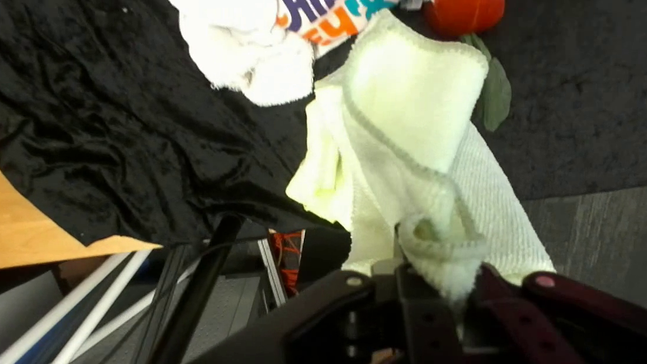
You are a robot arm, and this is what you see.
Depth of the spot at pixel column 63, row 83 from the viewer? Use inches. 21.8 inches.
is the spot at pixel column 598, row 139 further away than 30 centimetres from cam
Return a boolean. True
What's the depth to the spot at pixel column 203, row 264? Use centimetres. 50.1 centimetres or so.
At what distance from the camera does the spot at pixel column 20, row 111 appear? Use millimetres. Depth: 569 millimetres.
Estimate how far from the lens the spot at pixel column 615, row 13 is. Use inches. Somewhere near 19.3 inches.
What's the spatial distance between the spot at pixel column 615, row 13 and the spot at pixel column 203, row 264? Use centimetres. Roughly 55.8 centimetres.
